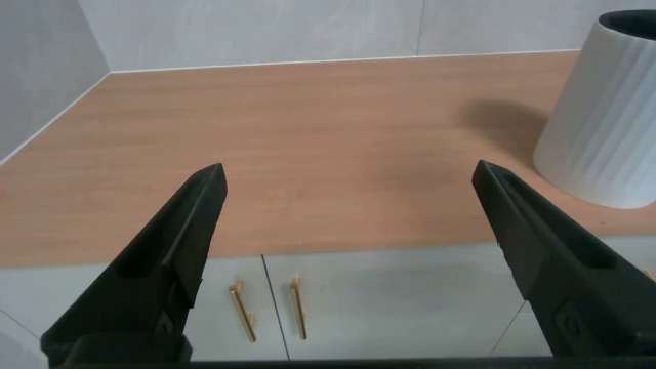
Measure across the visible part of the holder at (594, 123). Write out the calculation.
Physical size ≈ 22.1 cm
Opposite edges: (594, 24), (594, 203)
Size in pixels = 203 − 24 = 179 px
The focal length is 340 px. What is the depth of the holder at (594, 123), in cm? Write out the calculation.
Depth = focal length × physical size ÷ size in pixels = 340 × 22.1 ÷ 179 = 42.0 cm
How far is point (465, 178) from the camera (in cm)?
48.9
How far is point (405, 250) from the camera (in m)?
0.410
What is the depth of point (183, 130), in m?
0.616
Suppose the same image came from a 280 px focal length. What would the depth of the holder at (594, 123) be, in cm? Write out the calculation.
Depth = focal length × physical size ÷ size in pixels = 280 × 22.1 ÷ 179 = 34.6 cm
